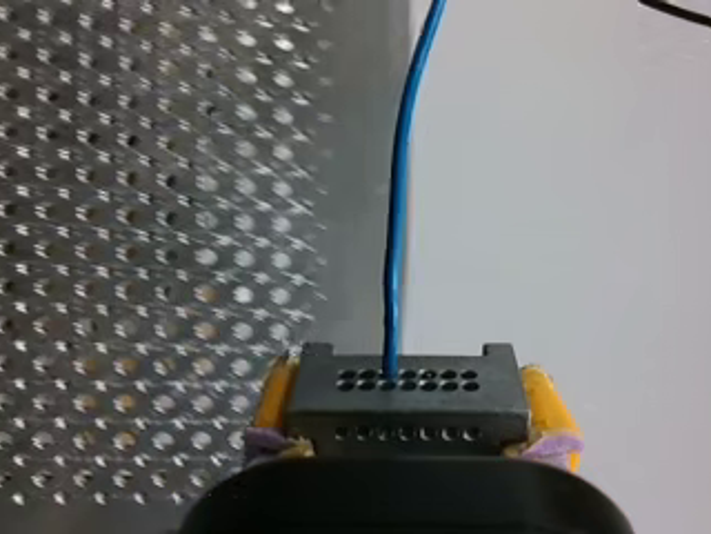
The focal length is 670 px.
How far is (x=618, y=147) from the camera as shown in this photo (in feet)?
1.347

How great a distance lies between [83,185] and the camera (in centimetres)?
36.9

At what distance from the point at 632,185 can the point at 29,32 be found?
13.90 inches

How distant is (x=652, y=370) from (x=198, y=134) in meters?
0.308

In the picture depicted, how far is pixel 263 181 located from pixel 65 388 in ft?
0.501

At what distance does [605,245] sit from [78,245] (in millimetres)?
305

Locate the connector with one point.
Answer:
(405,390)

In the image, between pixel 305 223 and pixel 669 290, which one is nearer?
pixel 305 223

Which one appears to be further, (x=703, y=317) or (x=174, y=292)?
(x=703, y=317)

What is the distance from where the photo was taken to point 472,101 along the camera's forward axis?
0.399 m

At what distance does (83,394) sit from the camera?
1.208 feet

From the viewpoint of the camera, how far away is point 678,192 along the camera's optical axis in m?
0.415

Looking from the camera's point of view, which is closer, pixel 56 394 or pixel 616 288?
pixel 56 394

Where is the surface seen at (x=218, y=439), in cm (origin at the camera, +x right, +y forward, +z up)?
(-7.6, 37.6, -9.6)

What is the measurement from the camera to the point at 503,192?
401 millimetres

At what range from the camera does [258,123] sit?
381mm

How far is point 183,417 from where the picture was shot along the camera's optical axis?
374 millimetres

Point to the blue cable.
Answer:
(403,201)

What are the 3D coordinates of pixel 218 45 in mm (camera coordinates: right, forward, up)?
(-75, 379, 122)
